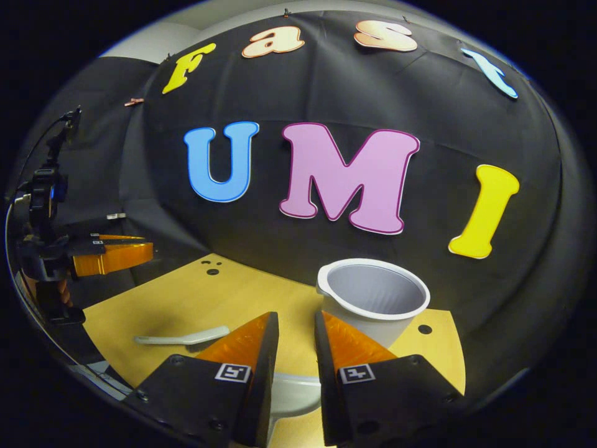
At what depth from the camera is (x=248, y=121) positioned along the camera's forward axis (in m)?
0.525

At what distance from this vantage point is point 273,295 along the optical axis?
613 mm

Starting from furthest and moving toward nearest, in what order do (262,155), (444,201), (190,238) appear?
(190,238), (262,155), (444,201)

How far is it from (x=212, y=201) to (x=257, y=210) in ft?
0.682

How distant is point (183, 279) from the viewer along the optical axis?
2.051 ft

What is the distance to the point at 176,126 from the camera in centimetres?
63.1

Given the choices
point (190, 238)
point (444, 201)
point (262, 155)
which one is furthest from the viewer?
point (190, 238)

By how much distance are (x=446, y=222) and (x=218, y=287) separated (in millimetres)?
747

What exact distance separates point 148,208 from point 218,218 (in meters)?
0.376

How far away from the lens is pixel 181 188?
74.3cm

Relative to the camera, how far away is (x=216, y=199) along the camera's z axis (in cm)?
67.6

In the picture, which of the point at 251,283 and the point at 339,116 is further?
the point at 251,283

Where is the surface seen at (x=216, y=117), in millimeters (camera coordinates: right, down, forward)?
(-286, -421, 558)

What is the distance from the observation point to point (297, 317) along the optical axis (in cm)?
51.7

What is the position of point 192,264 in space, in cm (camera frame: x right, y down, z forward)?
(-45.3, 19.4, 74.6)

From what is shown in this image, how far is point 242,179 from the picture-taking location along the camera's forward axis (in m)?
0.604

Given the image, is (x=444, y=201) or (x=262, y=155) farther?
(x=262, y=155)

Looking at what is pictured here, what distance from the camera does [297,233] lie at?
0.612 metres

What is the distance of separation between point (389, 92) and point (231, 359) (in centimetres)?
61.2

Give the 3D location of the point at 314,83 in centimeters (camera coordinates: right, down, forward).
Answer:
(4.5, -44.3, 42.0)

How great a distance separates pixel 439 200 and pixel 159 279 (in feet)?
3.141

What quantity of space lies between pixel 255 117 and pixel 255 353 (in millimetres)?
626

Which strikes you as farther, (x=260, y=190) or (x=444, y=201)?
(x=260, y=190)
